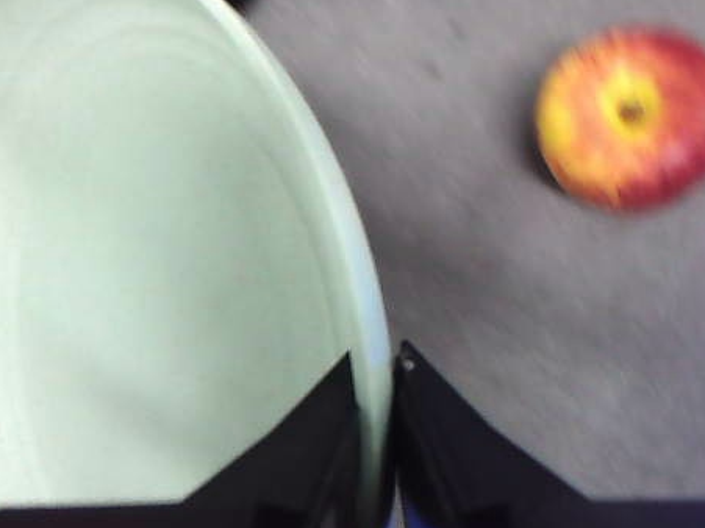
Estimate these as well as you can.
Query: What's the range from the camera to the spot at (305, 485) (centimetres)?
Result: 8.5 centimetres.
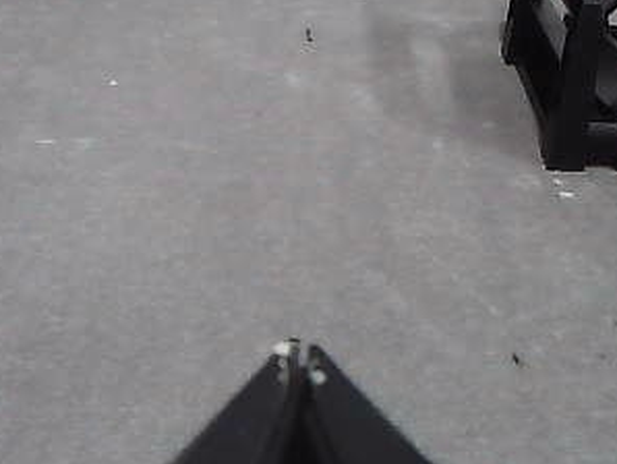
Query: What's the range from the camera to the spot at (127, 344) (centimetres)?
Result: 32.0 centimetres.
